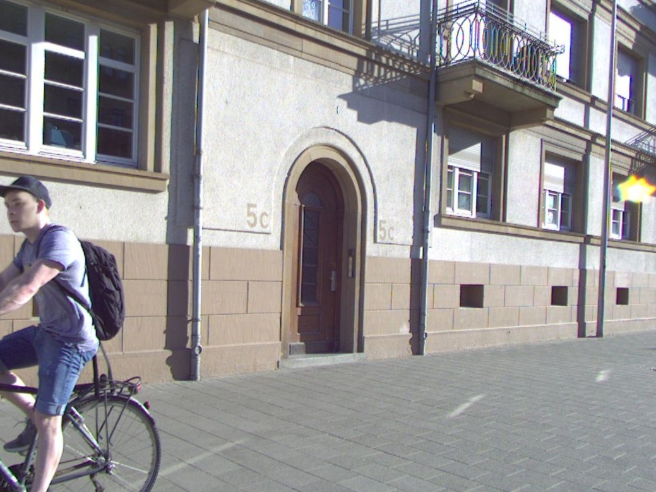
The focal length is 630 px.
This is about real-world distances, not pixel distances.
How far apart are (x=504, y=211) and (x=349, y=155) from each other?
4620mm

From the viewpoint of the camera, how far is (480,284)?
12474 mm

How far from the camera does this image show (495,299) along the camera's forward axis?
1264 centimetres

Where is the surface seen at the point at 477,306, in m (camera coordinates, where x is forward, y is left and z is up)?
(12.15, -2.77, -1.10)

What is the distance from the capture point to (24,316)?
272 centimetres

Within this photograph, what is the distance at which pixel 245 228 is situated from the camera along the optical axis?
8.18 metres

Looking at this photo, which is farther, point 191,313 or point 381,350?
point 381,350

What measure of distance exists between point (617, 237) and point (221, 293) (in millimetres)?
12232

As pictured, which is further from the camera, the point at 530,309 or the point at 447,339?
the point at 530,309

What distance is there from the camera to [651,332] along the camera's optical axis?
16.6 m

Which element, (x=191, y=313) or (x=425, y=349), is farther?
(x=425, y=349)

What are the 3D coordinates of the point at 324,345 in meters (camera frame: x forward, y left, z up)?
(9.63, 0.07, -1.48)

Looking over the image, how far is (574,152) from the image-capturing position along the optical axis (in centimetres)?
1504

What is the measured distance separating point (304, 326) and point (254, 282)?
57.8 inches

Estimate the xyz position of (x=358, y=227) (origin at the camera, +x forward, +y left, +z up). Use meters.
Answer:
(9.81, -0.45, 0.27)

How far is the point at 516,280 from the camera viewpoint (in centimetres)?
1316

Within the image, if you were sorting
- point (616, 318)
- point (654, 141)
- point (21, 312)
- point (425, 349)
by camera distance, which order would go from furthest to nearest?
1. point (654, 141)
2. point (616, 318)
3. point (425, 349)
4. point (21, 312)

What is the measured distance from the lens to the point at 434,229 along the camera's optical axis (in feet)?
36.8

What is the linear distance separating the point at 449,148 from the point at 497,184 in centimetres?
186

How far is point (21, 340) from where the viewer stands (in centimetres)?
310

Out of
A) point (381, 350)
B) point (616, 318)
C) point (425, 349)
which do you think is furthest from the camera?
point (616, 318)

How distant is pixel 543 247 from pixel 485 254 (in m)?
2.31

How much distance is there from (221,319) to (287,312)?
116cm
